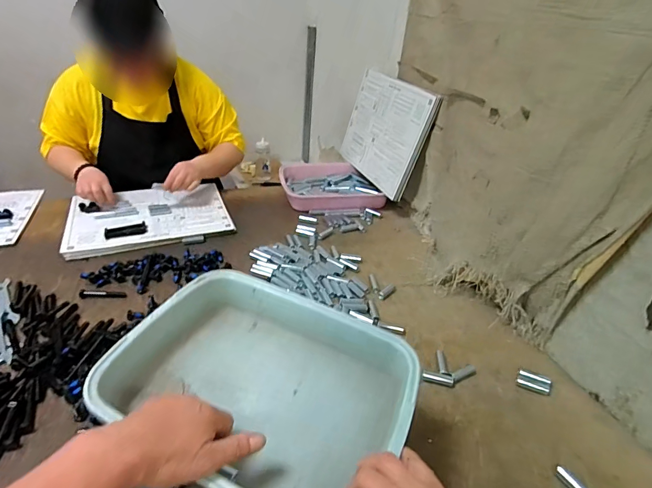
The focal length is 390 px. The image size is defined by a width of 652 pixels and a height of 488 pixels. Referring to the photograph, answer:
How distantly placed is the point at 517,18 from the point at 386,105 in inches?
19.89

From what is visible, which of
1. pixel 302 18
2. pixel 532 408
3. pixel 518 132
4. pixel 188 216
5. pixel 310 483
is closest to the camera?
pixel 310 483

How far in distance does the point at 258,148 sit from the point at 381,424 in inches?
65.17

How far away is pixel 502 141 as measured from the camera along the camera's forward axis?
723mm

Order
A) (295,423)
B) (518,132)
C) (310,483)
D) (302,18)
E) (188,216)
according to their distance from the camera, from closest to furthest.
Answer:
(310,483) < (295,423) < (518,132) < (188,216) < (302,18)

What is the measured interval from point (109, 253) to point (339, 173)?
73.4cm

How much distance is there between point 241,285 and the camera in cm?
53.9

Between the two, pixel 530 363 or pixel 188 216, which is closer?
pixel 530 363

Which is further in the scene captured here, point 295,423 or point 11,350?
point 11,350

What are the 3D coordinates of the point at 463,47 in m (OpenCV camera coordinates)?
(0.302, -0.433, 0.864)

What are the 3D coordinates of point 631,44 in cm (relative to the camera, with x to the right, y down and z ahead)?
(40.1, -26.2, 51.5)

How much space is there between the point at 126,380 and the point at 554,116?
70.9cm

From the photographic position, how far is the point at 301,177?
129.6cm

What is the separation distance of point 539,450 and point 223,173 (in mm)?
1047

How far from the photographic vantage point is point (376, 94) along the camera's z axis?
1.205 m

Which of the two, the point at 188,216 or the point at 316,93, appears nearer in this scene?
the point at 188,216

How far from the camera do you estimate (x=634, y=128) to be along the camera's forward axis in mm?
517

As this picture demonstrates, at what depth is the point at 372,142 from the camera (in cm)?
120.7

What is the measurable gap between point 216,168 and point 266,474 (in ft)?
2.993

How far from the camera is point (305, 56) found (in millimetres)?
2005

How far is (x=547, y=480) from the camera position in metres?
0.522

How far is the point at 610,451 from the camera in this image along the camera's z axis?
57.3 cm

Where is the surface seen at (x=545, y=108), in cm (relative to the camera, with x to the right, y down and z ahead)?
(35.3, -21.8, 63.1)
